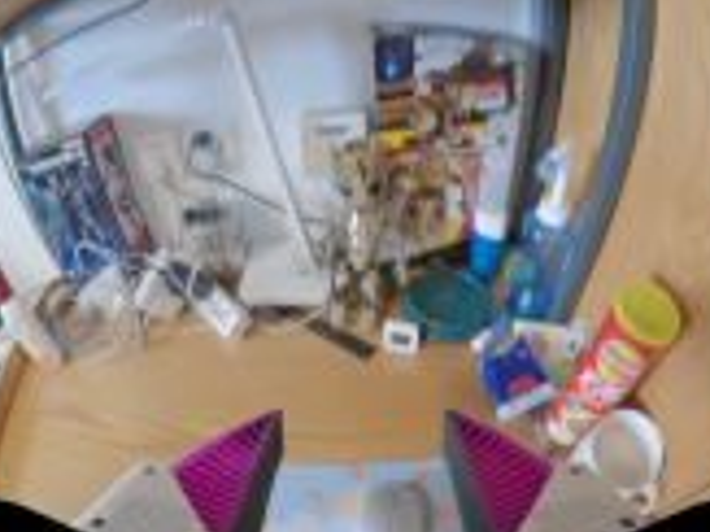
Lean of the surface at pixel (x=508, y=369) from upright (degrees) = 78
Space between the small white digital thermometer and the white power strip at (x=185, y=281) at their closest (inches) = 7.2
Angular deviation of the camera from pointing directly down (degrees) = 49
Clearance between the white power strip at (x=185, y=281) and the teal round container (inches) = 8.3
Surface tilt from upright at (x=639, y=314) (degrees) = 89
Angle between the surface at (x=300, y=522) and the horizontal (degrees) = 1
